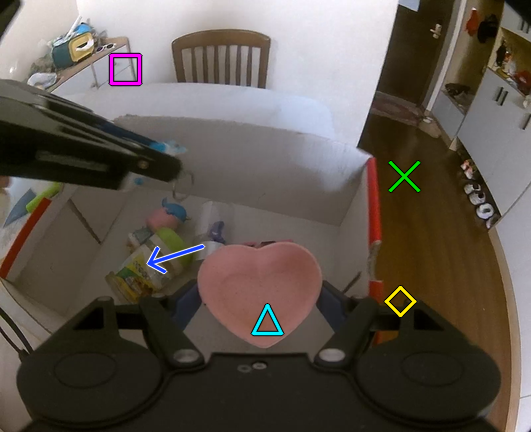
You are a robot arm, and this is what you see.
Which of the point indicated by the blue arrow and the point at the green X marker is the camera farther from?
the point at the green X marker
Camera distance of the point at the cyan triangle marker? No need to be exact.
128 millimetres
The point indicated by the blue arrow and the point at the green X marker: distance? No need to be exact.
1787 millimetres
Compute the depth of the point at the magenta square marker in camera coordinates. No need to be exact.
995 millimetres
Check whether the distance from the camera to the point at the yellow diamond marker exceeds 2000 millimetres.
no
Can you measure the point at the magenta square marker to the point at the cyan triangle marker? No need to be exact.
1461 millimetres
